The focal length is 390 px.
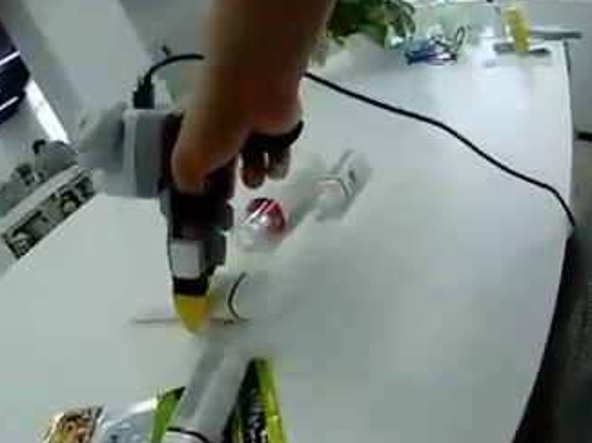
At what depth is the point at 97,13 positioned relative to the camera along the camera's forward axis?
239.6 centimetres

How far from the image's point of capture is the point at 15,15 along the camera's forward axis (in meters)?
2.115

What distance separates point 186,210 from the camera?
0.852 feet

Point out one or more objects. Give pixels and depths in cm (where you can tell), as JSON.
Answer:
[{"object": "tube", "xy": [210, 385], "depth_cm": 22.2}, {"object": "potted plant", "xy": [370, 11], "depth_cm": 102.4}, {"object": "clear bottle", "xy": [345, 179]}, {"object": "cable", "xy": [449, 130]}, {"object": "red band", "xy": [272, 214]}]

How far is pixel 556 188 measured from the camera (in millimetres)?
323

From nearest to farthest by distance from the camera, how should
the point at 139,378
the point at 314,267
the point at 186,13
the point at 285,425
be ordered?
the point at 285,425
the point at 139,378
the point at 314,267
the point at 186,13

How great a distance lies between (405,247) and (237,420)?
19.8 centimetres

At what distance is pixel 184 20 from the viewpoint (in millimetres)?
3132

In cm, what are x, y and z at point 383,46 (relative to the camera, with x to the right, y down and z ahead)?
(28.4, -55.9, 110.9)

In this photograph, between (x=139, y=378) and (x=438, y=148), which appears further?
(x=438, y=148)

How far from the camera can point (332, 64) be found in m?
1.471

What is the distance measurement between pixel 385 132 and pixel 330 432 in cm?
48.8

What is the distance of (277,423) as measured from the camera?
211mm

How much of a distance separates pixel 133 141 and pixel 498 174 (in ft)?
1.158

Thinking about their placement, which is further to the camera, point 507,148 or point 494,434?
point 507,148

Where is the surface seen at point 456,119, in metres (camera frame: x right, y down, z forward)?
(0.248, -0.167, 0.551)

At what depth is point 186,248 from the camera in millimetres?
264

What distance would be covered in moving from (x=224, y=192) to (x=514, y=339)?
226mm
